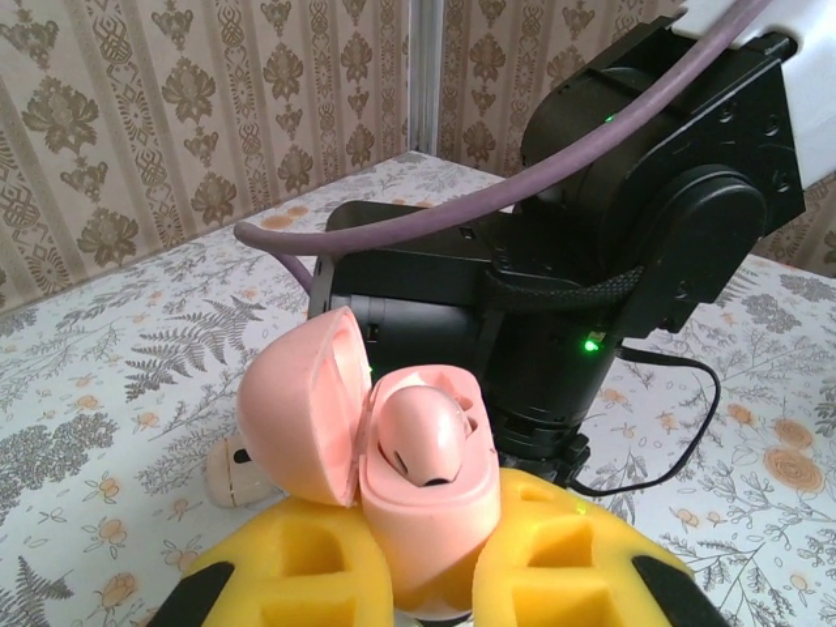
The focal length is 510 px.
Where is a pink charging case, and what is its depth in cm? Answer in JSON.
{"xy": [308, 404], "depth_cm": 6.4}
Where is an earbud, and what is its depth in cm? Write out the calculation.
Pixel: (422, 425)
Opposite edges: (423, 385), (423, 486)
Size in pixels = 486 − 385 = 101 px
True size ≈ 1.4 cm
Distance = focal length × true size / size in pixels = 510 × 1.4 / 101 = 7.1 cm
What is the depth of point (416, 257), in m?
0.161
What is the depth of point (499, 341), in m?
0.200
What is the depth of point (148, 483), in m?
0.356
